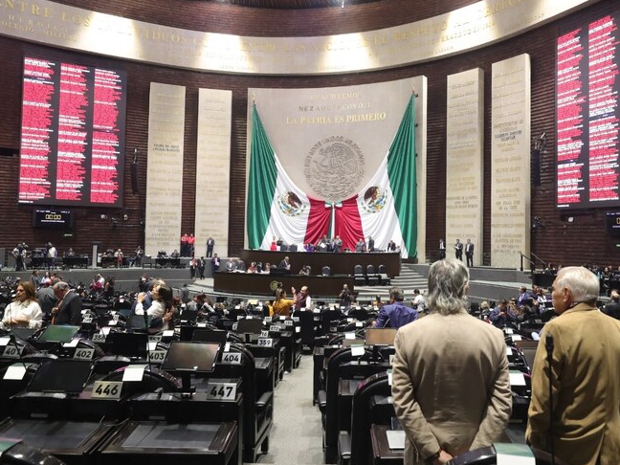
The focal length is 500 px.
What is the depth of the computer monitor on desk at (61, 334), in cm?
362.1
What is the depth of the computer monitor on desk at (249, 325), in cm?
500.0
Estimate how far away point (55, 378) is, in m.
2.469
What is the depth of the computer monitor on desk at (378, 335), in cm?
338.1
